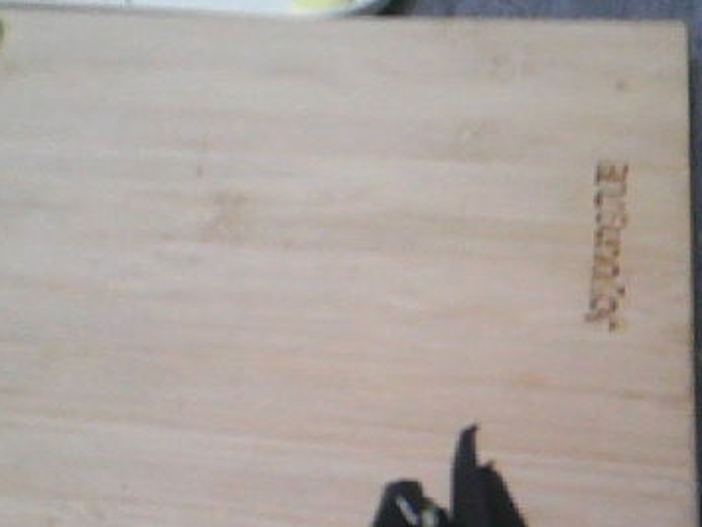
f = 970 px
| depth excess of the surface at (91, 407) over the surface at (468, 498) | 15.6 centimetres |
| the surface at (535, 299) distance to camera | 26.6 centimetres |
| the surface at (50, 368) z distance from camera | 27.2 centimetres |
